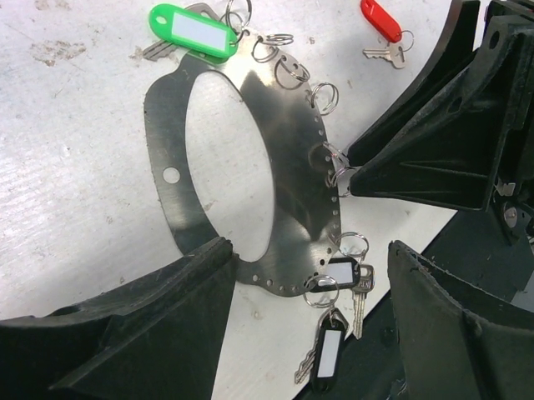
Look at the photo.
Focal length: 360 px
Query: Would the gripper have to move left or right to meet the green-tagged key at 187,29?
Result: Left.
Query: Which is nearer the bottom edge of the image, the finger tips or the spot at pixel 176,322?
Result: The spot at pixel 176,322.
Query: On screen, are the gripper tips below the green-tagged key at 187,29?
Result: Yes.
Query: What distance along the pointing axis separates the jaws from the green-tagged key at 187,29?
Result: 12.4 cm.
